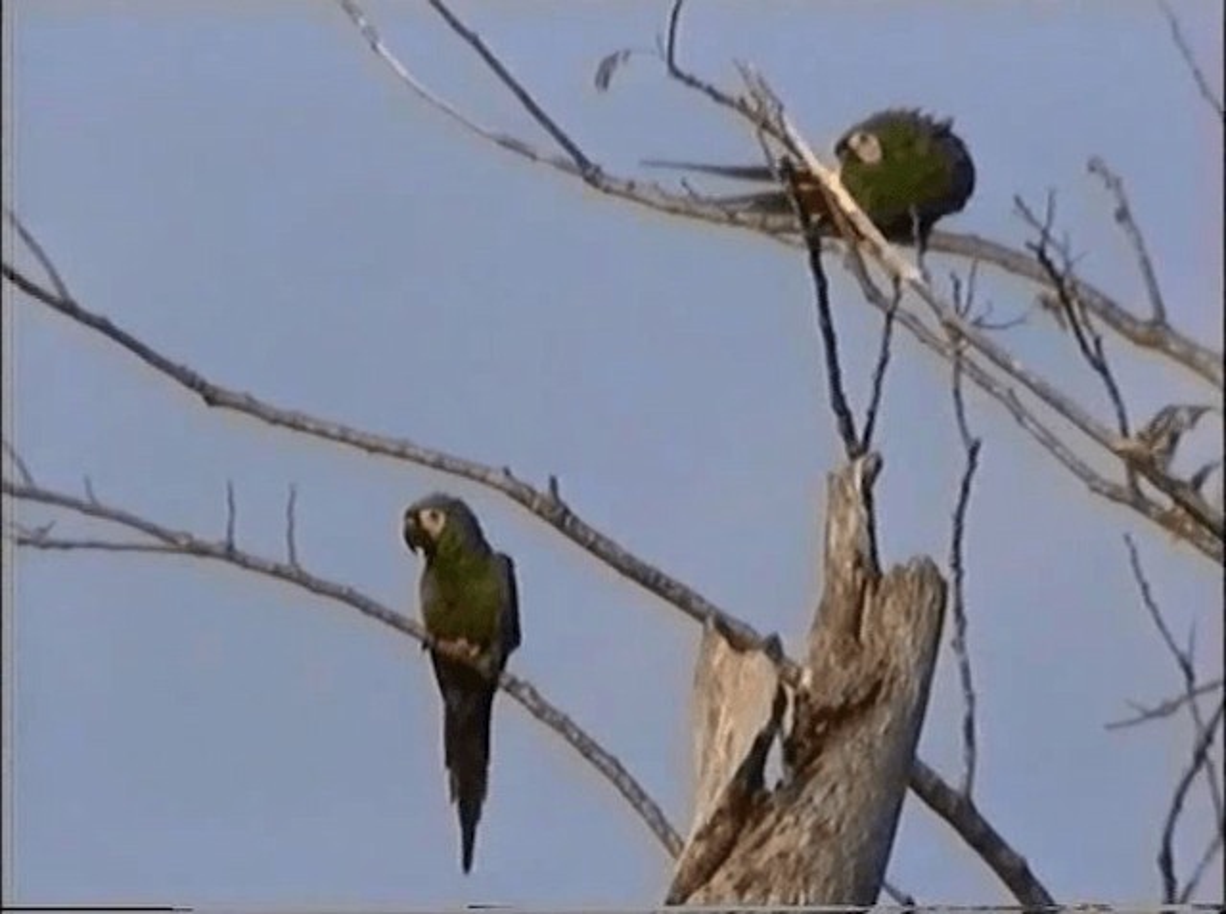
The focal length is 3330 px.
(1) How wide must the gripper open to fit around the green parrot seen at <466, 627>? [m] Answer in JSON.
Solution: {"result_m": 0.10}
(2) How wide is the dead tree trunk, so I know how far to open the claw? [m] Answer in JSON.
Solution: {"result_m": 0.24}
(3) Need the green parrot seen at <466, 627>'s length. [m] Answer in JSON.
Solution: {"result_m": 0.43}
